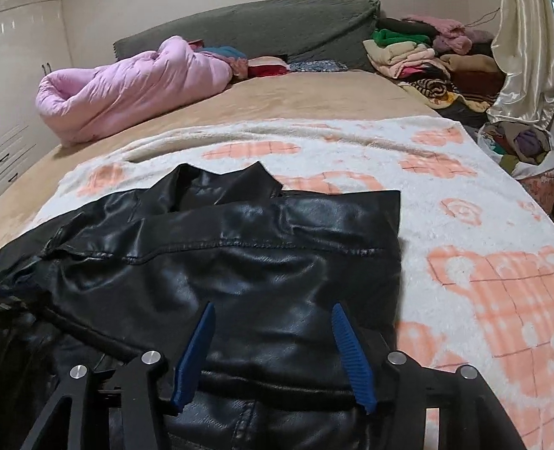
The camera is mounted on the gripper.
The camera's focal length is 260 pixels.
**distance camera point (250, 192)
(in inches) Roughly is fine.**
11

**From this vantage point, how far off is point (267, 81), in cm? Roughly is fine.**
121

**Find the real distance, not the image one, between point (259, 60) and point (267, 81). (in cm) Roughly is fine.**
44

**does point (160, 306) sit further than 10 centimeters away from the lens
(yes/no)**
Yes.

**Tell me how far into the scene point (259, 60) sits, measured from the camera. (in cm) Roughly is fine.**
147

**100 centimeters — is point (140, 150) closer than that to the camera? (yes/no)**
Yes.

